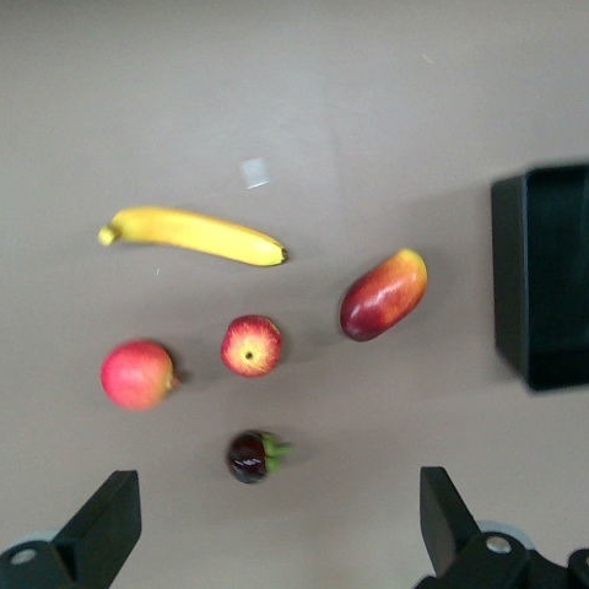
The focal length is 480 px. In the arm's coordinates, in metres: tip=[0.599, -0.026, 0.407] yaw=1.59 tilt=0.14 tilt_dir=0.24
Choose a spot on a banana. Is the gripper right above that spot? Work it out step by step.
Banana: pixel (193, 234)
Where the gripper would land: (293, 274)
Error right in the image: about -0.106 m
Error up in the image: about 0.053 m
Image right, in the arm's axes = (cos(yaw), sin(yaw)) = (cos(1.59), sin(1.59)) = (-0.019, 1.000)
Image up, in the arm's axes = (-sin(yaw), cos(yaw)) = (-1.000, -0.019)
Move = error right * image right + error up * image up = -0.106 * (-0.019, 1.000) + 0.053 * (-1.000, -0.019) = (-0.051, -0.107) m
Target = tip + move = (0.599, -0.026) + (-0.051, -0.107) = (0.548, -0.133) m
Length of the move = sqrt((-0.051)^2 + (-0.107)^2) = 0.119 m
Lined up (within 0.02 m)? 0.119 >= 0.02, so no
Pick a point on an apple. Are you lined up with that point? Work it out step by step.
Apple: pixel (252, 345)
Where the gripper would land: (293, 274)
Error right in the image: about -0.046 m
Error up in the image: about -0.066 m
Image right, in the arm's axes = (cos(yaw), sin(yaw)) = (cos(1.59), sin(1.59)) = (-0.019, 1.000)
Image up, in the arm's axes = (-sin(yaw), cos(yaw)) = (-1.000, -0.019)
Move = error right * image right + error up * image up = -0.046 * (-0.019, 1.000) + (-0.066) * (-1.000, -0.019) = (0.067, -0.045) m
Target = tip + move = (0.599, -0.026) + (0.067, -0.045) = (0.666, -0.071) m
Length of the move = sqrt(0.067^2 + (-0.045)^2) = 0.081 m
Lined up (within 0.02 m)? 0.081 >= 0.02, so no
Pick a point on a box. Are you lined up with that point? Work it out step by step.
Box: pixel (509, 282)
Where the gripper would land: (293, 274)
Error right in the image: about 0.239 m
Error up in the image: about -0.007 m
Image right, in the arm's axes = (cos(yaw), sin(yaw)) = (cos(1.59), sin(1.59)) = (-0.019, 1.000)
Image up, in the arm's axes = (-sin(yaw), cos(yaw)) = (-1.000, -0.019)
Move = error right * image right + error up * image up = 0.239 * (-0.019, 1.000) + (-0.007) * (-1.000, -0.019) = (0.002, 0.239) m
Target = tip + move = (0.599, -0.026) + (0.002, 0.239) = (0.601, 0.213) m
Length of the move = sqrt(0.002^2 + 0.239^2) = 0.239 m
Lined up (within 0.02 m)? 0.239 >= 0.02, so no
